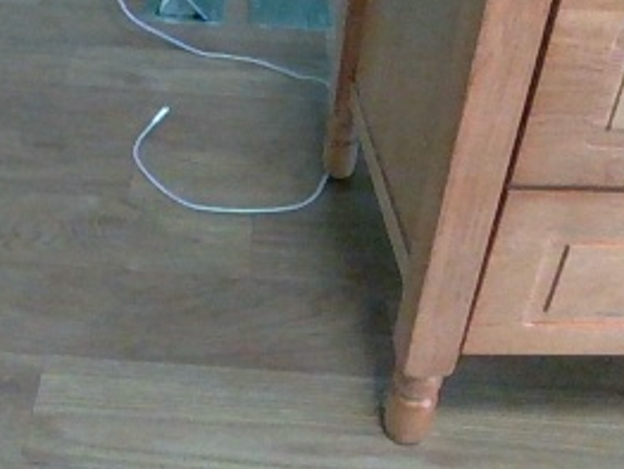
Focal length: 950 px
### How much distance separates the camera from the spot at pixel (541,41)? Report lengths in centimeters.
The depth is 54.1 centimeters.

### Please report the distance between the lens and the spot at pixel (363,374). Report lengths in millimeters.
834 millimeters from the camera.

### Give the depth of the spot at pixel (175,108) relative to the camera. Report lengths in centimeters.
113.1 centimeters from the camera.

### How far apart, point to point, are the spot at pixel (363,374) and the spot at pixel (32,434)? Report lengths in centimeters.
roughly 28.0 centimeters

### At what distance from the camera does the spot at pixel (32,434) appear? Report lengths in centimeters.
Roughly 74.4 centimeters from the viewpoint.

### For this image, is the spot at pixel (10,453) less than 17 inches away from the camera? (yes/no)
No.

